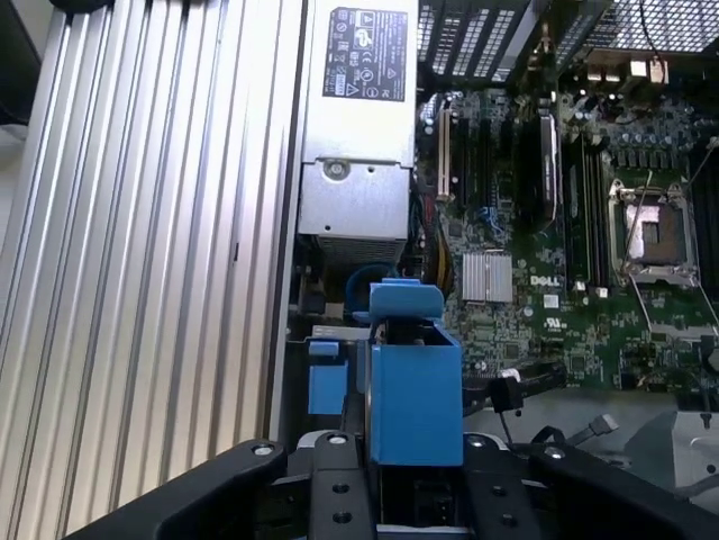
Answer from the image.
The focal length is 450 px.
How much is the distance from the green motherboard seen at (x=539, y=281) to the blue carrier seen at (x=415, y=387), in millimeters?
about 324 mm

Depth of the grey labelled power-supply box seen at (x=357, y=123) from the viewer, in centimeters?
about 26.3 cm

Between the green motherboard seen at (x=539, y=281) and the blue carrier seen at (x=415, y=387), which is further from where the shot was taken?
the green motherboard

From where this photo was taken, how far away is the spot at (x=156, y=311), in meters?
about 0.410 m

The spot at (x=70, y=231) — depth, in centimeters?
about 42.6 cm

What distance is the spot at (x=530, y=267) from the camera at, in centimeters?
about 39.7 cm

